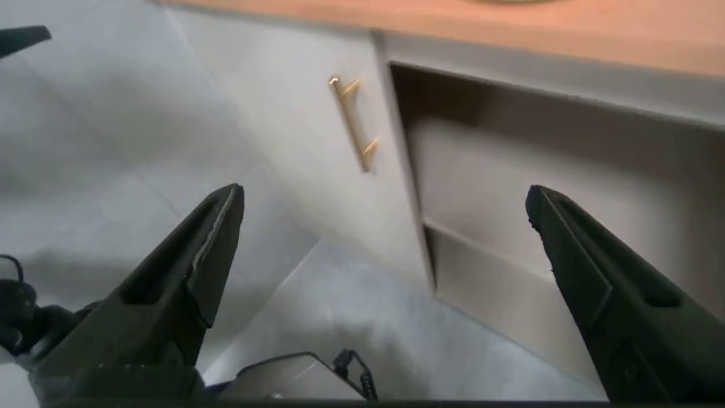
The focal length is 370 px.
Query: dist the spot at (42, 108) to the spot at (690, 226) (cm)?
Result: around 93.4 cm
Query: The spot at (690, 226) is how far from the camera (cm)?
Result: around 50.5 cm
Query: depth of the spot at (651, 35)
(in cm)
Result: around 21.0 cm
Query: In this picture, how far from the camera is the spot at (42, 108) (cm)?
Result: around 53.2 cm
